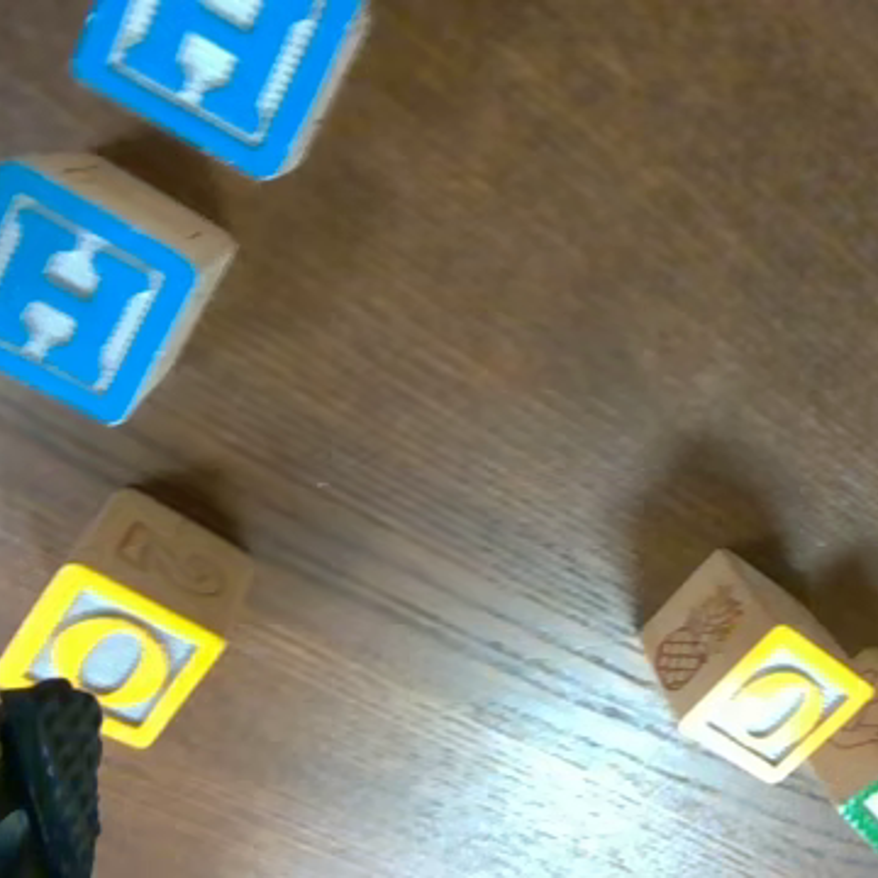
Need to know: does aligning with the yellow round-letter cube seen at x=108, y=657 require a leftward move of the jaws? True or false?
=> true
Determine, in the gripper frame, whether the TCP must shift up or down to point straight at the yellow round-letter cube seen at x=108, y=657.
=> down
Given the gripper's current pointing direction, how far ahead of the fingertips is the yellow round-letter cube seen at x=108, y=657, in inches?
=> 1.5
